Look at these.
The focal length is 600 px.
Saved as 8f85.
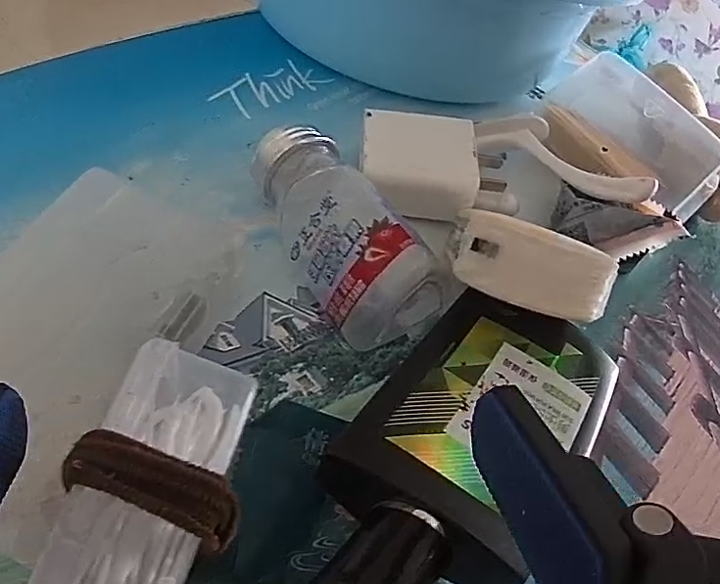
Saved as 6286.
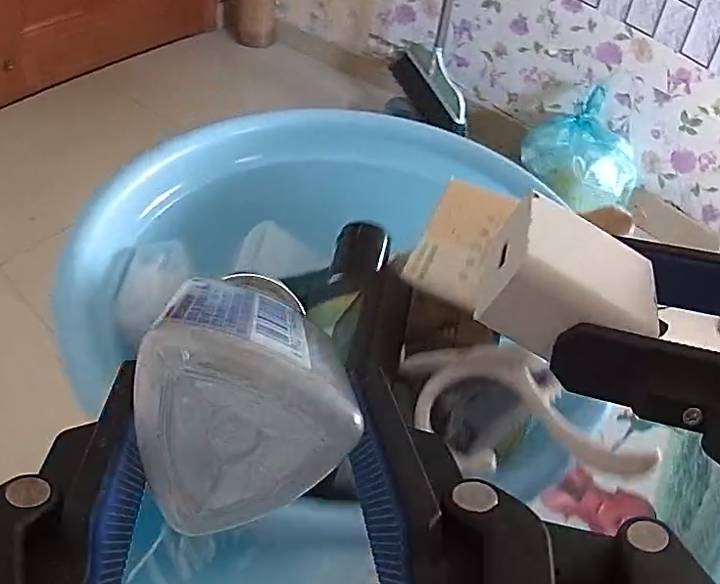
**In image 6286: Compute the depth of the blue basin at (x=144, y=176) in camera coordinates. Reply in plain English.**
Roughly 29 cm.

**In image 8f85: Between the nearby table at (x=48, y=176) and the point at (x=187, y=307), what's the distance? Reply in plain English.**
Somewhere around 10 cm.

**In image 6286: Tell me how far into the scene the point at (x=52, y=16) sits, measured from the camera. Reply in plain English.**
Depth: 135 cm.

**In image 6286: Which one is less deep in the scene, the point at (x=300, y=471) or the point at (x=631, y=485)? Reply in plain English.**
The point at (x=300, y=471) is closer to the camera.

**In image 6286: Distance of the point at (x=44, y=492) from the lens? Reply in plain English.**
The camera is 7 cm from the point at (x=44, y=492).

